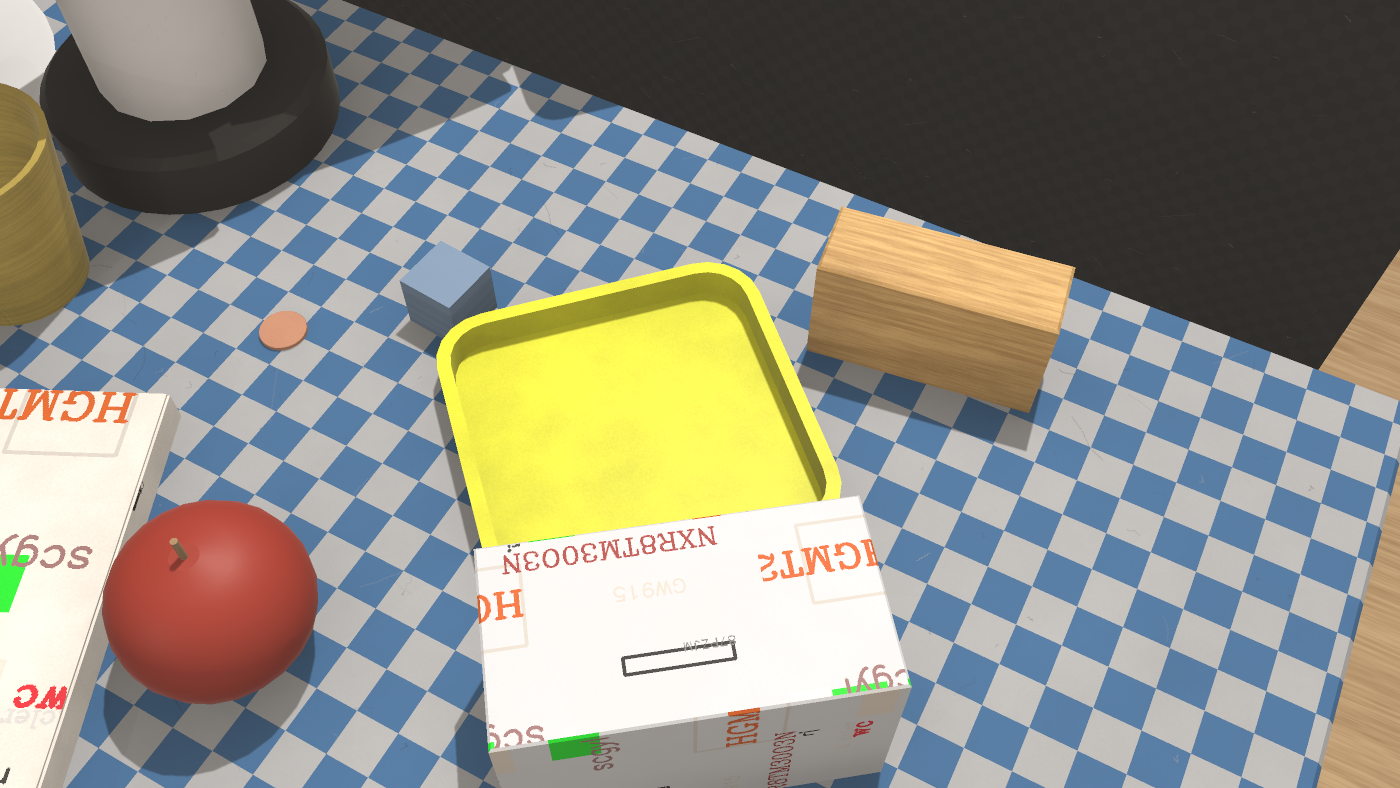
(1) How much farther from the viewer is the tray at (630,408) than the box at (691,653)? Report lengths in m.
Solution: 0.139 m
(2) Looking at this photo, what's the depth of the point at (157,476)? Report lengths in m.
Solution: 0.504 m
(3) Estimate the camera's range to the block at (937,308). Report lengths in m.
Solution: 0.497 m
